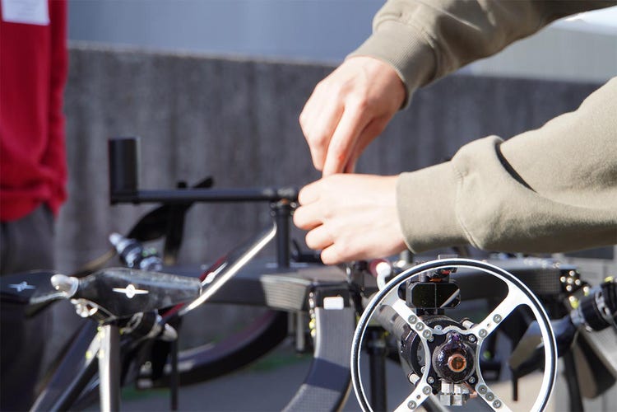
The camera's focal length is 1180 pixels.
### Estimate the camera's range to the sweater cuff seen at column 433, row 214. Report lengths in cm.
That's 124.6 cm.

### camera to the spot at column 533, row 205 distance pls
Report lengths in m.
The spot at column 533, row 205 sits about 1.214 m away.

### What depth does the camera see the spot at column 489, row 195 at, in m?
Its depth is about 1.223 m.

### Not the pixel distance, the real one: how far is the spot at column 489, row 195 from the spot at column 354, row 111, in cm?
Approximately 30.0 cm.

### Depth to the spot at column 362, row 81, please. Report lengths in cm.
I'd say 149.6 cm.

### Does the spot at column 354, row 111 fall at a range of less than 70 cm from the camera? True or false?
false

